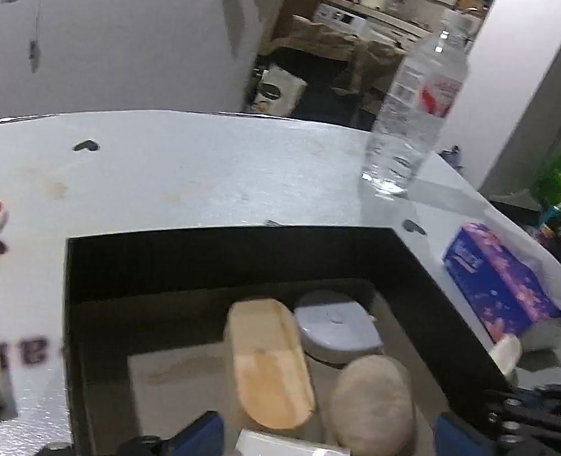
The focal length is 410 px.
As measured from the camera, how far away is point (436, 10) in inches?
93.88

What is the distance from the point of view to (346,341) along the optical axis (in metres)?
0.241

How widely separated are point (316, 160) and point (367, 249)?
0.241m

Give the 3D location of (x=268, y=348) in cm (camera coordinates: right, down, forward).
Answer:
(-0.7, 6.3, 21.2)

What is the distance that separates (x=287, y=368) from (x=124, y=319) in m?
0.099

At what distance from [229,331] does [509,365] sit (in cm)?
19.2

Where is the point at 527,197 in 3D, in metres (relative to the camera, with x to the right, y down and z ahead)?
(1.086, -0.191, 1.616)

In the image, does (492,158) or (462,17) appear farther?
(492,158)

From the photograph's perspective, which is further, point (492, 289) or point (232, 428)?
point (492, 289)

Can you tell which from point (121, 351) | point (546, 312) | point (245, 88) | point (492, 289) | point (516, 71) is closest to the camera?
point (121, 351)

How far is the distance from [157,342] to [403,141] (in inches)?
13.21

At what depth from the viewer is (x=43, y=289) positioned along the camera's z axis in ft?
0.784

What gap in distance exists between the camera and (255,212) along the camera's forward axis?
366 millimetres

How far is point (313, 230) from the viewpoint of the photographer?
0.793 feet

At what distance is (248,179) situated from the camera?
41.0 centimetres

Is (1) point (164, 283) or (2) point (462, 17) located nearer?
(1) point (164, 283)

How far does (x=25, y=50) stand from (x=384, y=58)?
93.1 centimetres

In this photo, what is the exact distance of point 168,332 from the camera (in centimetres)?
23.3

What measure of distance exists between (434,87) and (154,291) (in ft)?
1.107

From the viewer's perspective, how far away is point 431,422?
219 millimetres

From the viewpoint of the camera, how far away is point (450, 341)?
0.698 feet

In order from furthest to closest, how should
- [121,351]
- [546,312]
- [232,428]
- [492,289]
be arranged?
[492,289], [546,312], [121,351], [232,428]

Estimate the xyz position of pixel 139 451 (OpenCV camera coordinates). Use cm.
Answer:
(-3.6, 5.2, 8.6)
